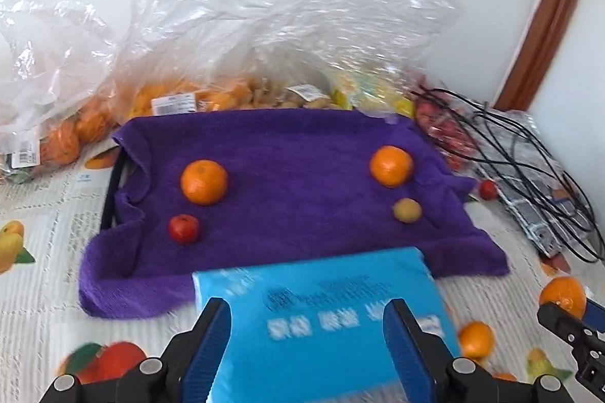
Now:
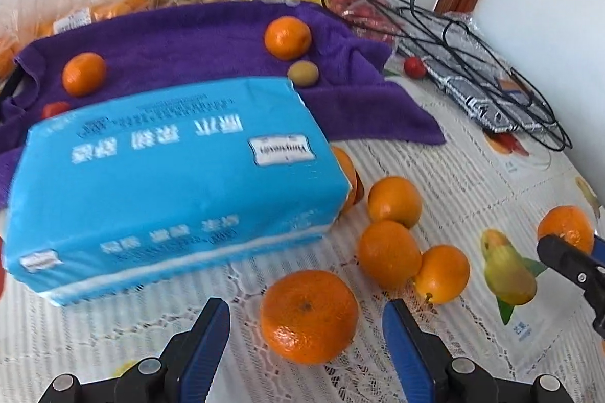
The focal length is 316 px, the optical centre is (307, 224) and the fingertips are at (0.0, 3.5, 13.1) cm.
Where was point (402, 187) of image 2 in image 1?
[482, 330]
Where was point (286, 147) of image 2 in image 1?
[428, 326]
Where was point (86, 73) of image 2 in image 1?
[210, 186]
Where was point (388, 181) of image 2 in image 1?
[473, 326]
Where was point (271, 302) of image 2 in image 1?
out of view
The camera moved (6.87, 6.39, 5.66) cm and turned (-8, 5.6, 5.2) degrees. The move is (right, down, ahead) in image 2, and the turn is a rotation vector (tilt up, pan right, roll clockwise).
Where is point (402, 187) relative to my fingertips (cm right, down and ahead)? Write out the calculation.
Match in image 1: (482, 330)
Lens distortion: too large to triangulate
Estimated depth ≈ 17.5 cm
Right of the camera ≈ 5.5 cm
Down from the camera ≈ -2.1 cm
From the fingertips = (right, down, depth) − fingertips = (5.5, -2.1, 17.5) − (0.0, 3.5, 13.1) = (5.5, -5.6, 4.4) cm
Between the fingers? no
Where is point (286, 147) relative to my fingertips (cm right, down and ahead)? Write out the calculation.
Match in image 1: (428, 326)
Lens distortion: too large to triangulate
Estimated depth ≈ 13.2 cm
Right of the camera = (x − centre x) × depth ÷ focal length = (286 − 307) × 13.2 ÷ 316 = -0.9 cm
Down from the camera = (y − centre y) × depth ÷ focal length = (147 − 224) × 13.2 ÷ 316 = -3.2 cm
From the fingertips = (right, down, depth) − fingertips = (-0.9, -3.2, 13.2) − (0.0, 3.5, 13.1) = (-0.9, -6.7, 0.1) cm
Between the fingers? no
